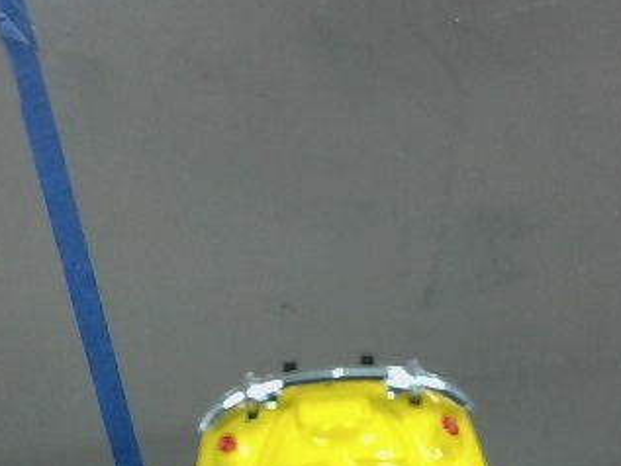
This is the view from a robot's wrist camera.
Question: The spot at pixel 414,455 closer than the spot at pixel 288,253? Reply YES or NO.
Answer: YES

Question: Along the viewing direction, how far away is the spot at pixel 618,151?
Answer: About 0.297 m

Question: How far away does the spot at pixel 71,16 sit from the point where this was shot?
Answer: About 0.291 m

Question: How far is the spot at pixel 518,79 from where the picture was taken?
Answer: About 0.293 m

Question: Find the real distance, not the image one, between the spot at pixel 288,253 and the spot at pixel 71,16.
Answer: About 0.103 m

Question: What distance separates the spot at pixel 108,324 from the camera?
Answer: About 0.309 m

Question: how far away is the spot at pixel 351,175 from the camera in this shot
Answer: About 0.299 m

